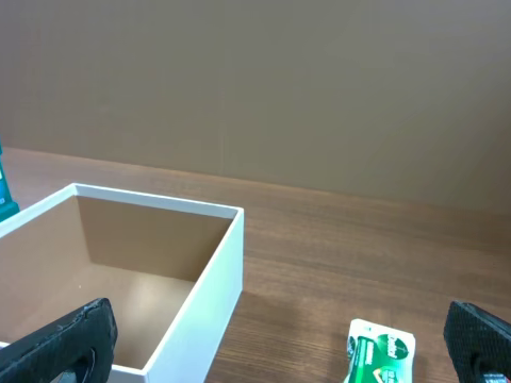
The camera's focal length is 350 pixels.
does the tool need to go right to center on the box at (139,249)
no

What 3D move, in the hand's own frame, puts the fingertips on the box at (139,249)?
6.5 in to the left, 5.7 in down, 9.6 in forward

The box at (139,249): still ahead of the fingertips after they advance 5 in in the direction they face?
yes

